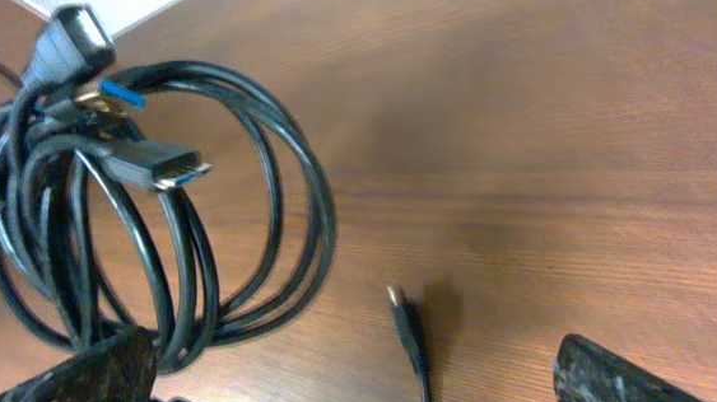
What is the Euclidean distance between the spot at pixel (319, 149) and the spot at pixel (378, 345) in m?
0.180 meters
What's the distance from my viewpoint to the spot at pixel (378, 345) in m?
0.261 meters
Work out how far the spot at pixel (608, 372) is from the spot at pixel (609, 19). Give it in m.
0.257 meters
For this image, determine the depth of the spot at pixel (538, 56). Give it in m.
0.277 meters
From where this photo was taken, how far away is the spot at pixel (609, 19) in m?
0.258 meters
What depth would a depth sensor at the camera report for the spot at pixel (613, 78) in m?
0.242 meters
